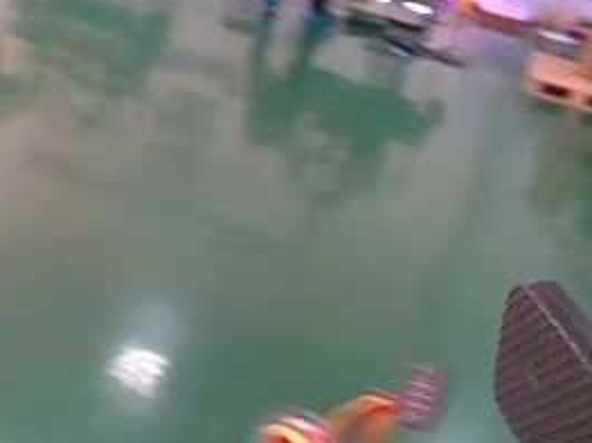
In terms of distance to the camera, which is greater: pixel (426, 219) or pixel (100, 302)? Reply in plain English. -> I'd go with pixel (426, 219).
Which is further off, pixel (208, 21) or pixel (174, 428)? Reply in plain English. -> That's pixel (208, 21).
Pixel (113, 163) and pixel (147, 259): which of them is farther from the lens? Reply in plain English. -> Pixel (113, 163) is further away.
